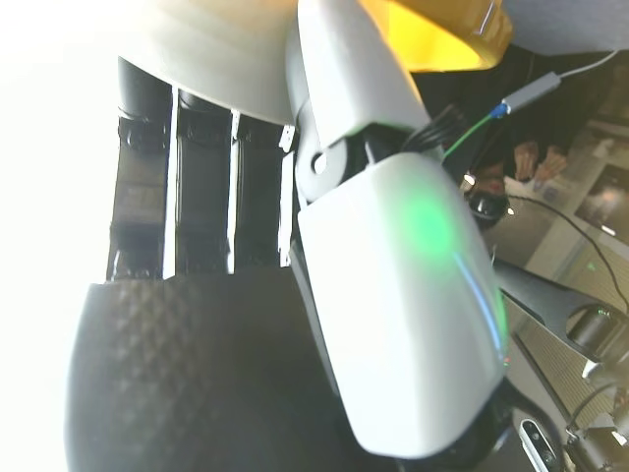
what is distance of the spot at (606, 180) to the camera
[cm] No need to be exact. Answer in a sentence.
Its depth is about 188 cm.
Estimate depth: the spot at (588, 317). [cm] No need to be exact. Tell me briefly.
Approximately 50 cm.
How far off is the spot at (609, 330) from whoever took this picture in cm? No need to be exact. Tell me briefly.
Roughly 47 cm from the viewpoint.
If you stretched a string from the spot at (588, 317) straight to the spot at (606, 180), how long would it be in cm? No need to be exact. Answer in a sentence.
I get 204 cm.
